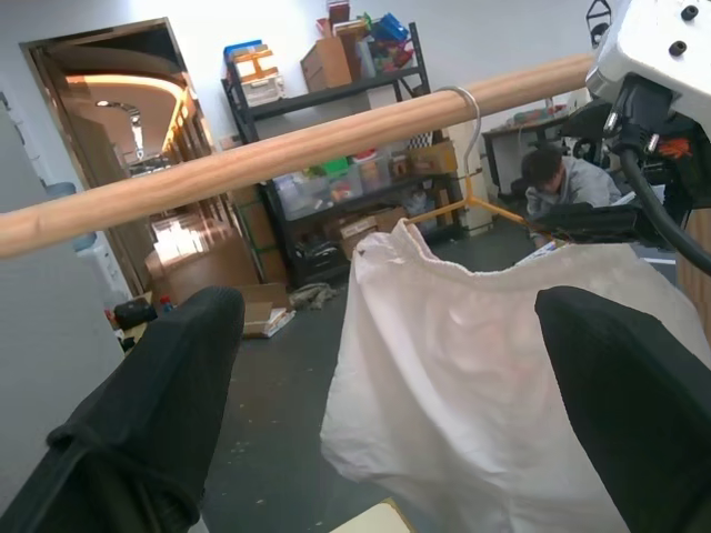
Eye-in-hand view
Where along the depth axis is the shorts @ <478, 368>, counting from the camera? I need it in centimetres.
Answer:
Close to 36.8 centimetres.
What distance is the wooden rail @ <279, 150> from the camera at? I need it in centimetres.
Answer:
The depth is 30.4 centimetres.
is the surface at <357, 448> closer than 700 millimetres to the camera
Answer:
yes
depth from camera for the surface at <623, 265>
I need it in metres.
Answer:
0.279 metres or so.
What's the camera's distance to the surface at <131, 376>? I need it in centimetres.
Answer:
The camera is 6.6 centimetres from the surface at <131, 376>.
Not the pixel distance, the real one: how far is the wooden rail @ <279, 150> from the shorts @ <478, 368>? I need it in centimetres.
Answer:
roughly 23.5 centimetres
